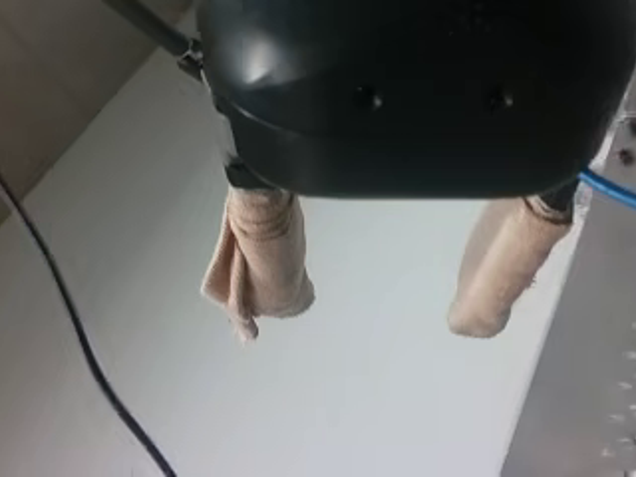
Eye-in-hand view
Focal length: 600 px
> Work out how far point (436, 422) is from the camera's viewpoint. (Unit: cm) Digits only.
106
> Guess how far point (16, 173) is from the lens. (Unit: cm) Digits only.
211
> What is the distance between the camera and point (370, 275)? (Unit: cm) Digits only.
135
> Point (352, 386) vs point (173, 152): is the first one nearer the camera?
yes
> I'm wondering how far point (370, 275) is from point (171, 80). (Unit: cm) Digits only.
135
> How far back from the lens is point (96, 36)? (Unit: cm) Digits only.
225
